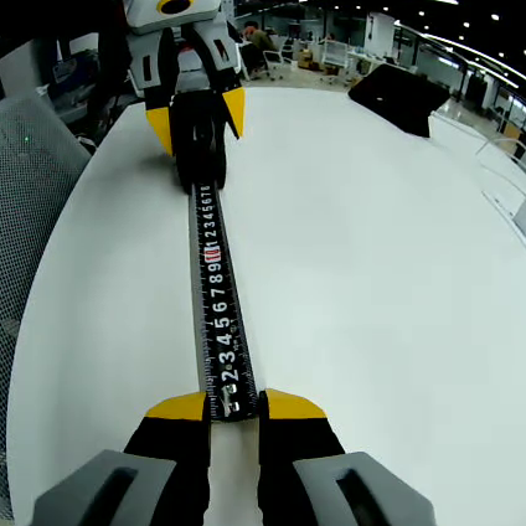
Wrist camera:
Depth to the tape measure at (231, 391), please. 113 millimeters
Give me the width of the tape measure at (231, 391), please. 23 millimeters
